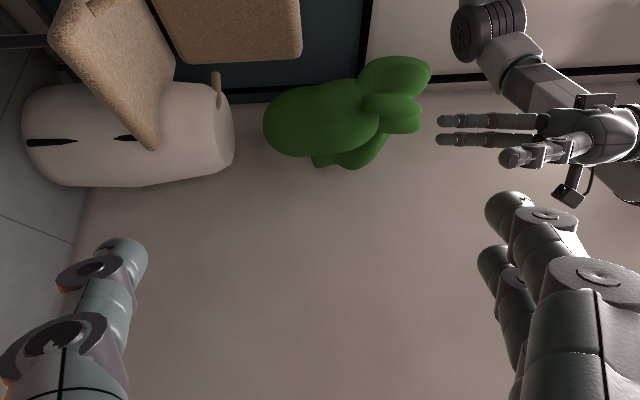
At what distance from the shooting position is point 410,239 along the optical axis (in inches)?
52.44

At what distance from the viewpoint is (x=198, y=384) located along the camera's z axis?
1133 millimetres

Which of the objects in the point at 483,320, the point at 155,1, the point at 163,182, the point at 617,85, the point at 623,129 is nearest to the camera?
the point at 623,129

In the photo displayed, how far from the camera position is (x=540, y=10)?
1268mm

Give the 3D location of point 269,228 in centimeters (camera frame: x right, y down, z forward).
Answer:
(-21.3, 12.0, 136.5)

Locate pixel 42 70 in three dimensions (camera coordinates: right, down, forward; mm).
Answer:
(-1064, -497, 1240)

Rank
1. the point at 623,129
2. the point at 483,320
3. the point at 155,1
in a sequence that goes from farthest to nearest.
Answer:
the point at 483,320
the point at 155,1
the point at 623,129

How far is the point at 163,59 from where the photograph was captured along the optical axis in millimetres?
1209

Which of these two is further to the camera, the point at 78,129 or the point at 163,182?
the point at 163,182

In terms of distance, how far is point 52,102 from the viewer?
45.21 inches

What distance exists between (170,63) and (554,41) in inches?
63.69

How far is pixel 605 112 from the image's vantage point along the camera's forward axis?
12.38 inches

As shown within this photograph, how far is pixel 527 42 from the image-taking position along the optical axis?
0.54 m

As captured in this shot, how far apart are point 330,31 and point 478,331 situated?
4.189ft

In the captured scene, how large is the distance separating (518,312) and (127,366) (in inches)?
55.93

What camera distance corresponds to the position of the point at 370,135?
1215 mm

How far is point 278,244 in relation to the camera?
133.6 cm

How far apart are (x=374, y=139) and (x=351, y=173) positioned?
0.22 metres

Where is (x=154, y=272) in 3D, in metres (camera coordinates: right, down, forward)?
(-0.665, 0.291, 1.299)

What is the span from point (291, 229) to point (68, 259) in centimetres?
91.3

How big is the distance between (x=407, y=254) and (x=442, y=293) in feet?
0.63

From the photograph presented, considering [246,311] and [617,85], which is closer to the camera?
[246,311]

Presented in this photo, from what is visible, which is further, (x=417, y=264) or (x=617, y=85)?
(x=617, y=85)
